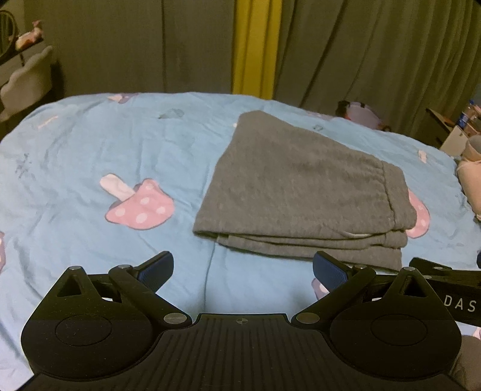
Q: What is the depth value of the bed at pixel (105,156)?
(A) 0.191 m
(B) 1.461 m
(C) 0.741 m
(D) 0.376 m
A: (D) 0.376 m
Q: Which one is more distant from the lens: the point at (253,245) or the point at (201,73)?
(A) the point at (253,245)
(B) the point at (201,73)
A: (B) the point at (201,73)
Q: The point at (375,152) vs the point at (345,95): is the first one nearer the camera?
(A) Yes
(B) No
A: (A) Yes
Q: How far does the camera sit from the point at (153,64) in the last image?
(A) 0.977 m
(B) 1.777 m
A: (A) 0.977 m
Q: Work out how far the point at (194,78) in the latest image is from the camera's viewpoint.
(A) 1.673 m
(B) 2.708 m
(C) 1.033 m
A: (C) 1.033 m
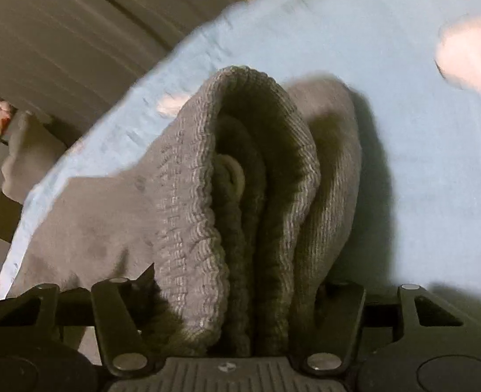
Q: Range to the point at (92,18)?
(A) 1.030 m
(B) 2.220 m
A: (A) 1.030 m
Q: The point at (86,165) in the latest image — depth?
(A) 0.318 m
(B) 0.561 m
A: (B) 0.561 m
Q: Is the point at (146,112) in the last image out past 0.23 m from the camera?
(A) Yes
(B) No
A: (A) Yes
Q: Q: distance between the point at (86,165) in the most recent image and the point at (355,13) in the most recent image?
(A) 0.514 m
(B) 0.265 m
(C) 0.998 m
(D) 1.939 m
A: (A) 0.514 m
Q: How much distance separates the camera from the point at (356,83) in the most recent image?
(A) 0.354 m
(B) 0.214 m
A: (B) 0.214 m
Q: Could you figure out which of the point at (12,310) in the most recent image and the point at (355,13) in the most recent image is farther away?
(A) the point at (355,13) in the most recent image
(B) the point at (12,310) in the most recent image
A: (A) the point at (355,13) in the most recent image
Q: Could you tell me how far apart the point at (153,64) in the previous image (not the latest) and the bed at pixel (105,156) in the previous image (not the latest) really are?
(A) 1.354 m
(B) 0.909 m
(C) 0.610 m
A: (B) 0.909 m
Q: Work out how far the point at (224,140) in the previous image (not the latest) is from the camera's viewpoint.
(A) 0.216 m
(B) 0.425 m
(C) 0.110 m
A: (B) 0.425 m
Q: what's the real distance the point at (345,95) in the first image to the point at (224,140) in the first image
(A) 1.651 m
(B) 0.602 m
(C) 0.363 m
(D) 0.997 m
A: (D) 0.997 m
